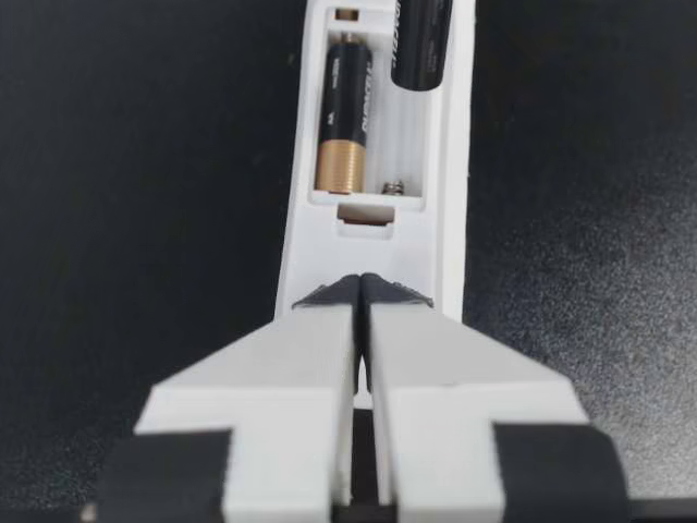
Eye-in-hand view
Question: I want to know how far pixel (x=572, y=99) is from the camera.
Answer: 9.7 in.

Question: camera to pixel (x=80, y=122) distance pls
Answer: 9.6 in.

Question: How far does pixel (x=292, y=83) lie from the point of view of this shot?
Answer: 9.7 in.

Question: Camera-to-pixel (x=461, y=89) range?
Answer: 9.2 in.

